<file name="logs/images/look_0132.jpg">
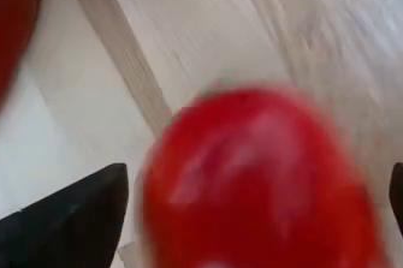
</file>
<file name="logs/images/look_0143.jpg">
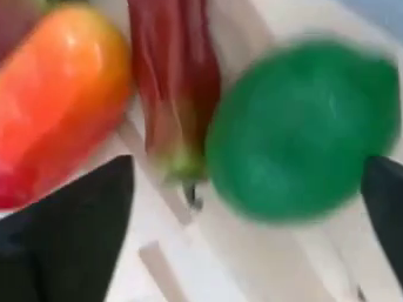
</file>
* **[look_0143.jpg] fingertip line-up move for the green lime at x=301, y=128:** right by 1.9 centimeters / up by 0.4 centimeters
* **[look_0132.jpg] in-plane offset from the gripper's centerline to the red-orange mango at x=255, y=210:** left by 0.2 centimeters / down by 0.4 centimeters
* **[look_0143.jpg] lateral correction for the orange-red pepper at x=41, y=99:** left
